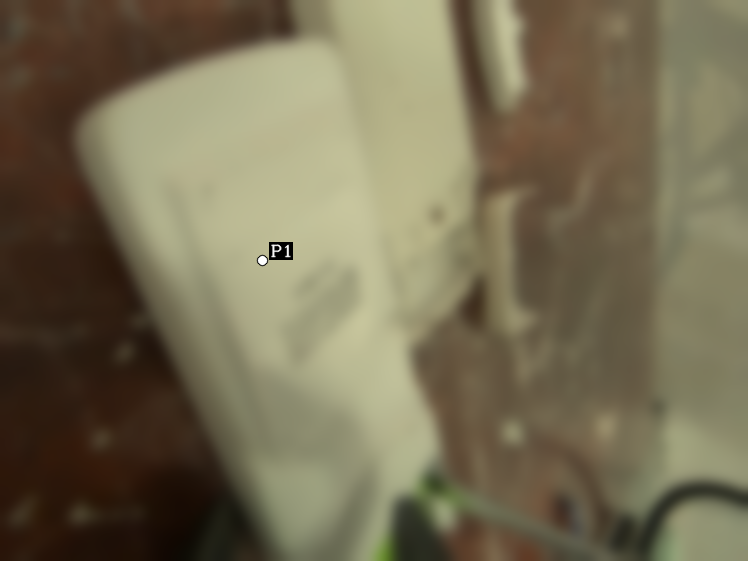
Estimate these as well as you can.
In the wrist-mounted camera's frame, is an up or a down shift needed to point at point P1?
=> Up.
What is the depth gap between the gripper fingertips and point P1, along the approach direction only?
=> 1.0 centimeters.
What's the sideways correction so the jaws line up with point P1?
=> Left by 0.8 centimeters.
